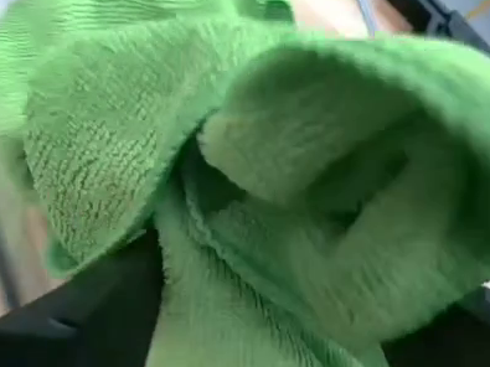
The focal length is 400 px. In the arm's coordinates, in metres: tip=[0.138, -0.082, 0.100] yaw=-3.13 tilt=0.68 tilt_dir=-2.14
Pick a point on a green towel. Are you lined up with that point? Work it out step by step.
Green towel: pixel (347, 172)
Going straight down, the gripper lands at: (268, 245)
Gap right in the image ~ -0.008 m (measured parallel to the ground, though from here the point appears right of the landing spot)
Gap up in the image ~ 0.011 m
Image right, in the arm's axes = (cos(yaw), sin(yaw)) = (cos(-3.13), sin(-3.13)) = (-1.000, -0.012)
Image up, in the arm's axes = (-sin(yaw), cos(yaw)) = (0.012, -1.000)
Move = gap right * image right + gap up * image up = -0.008 * (-1.000, -0.012) + 0.011 * (0.012, -1.000) = (0.008, -0.011) m
Goal = tip + move = (0.138, -0.082) + (0.008, -0.011) = (0.146, -0.093) m
Distance to move = sqrt(0.008**2 + (-0.011)**2) = 0.014 m
Lined up (within 0.02 m)? 0.014 < 0.02, so yes
